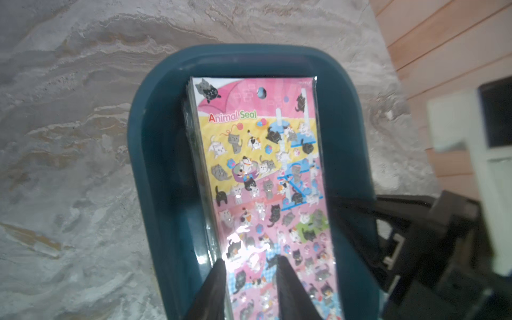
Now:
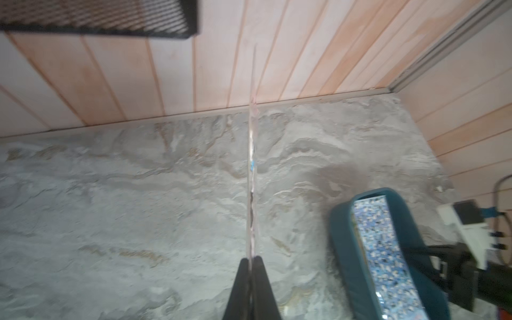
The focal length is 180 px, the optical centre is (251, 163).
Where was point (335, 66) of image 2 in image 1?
out of view
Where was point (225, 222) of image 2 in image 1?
out of view
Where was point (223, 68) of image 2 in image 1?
out of view
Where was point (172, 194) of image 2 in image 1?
out of view
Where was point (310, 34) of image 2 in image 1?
out of view
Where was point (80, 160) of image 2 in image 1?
out of view
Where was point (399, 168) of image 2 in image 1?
hidden
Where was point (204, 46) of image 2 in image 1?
out of view
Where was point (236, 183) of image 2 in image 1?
out of view
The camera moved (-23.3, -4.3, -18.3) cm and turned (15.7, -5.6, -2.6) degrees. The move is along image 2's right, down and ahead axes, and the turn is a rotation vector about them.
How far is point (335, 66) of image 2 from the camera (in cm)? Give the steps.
Match in image 1: out of view, so can't triangulate
Estimated depth ≈ 45.0 cm
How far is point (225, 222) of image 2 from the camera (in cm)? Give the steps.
Match in image 1: out of view, so can't triangulate
Estimated depth ≈ 32.1 cm
